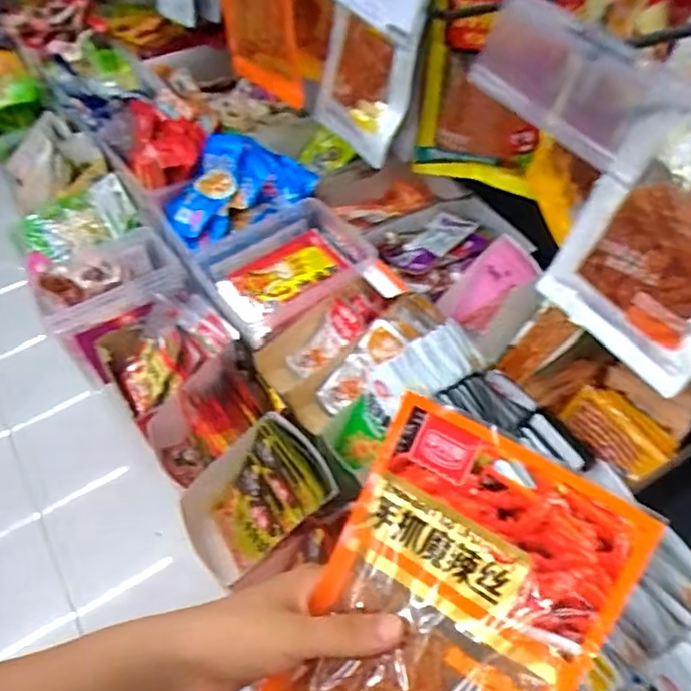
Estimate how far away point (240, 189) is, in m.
0.827
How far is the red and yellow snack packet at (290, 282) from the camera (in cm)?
80.3
